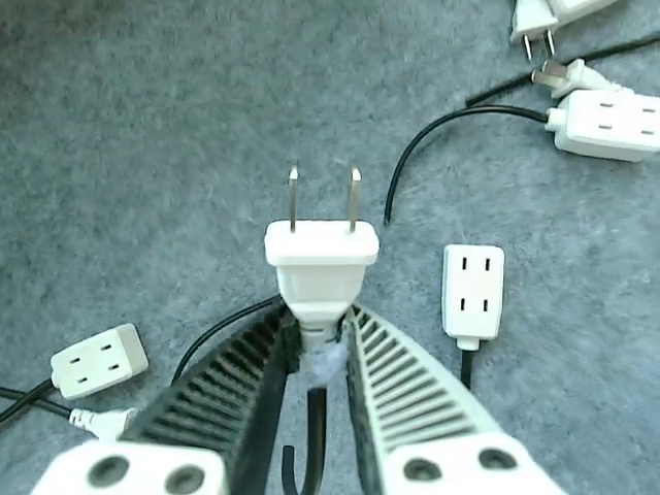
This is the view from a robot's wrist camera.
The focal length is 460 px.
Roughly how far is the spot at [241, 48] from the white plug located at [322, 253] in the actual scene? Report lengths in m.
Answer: It comes to 0.227 m.
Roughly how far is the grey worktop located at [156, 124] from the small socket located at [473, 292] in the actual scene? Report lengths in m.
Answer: It comes to 0.213 m.
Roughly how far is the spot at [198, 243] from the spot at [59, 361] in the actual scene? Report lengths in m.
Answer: It comes to 0.104 m.
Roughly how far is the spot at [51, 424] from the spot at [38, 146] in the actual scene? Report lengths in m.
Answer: It comes to 0.174 m.
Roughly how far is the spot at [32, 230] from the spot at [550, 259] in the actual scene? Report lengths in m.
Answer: It comes to 0.314 m.
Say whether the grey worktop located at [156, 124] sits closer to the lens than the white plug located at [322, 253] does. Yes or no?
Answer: No
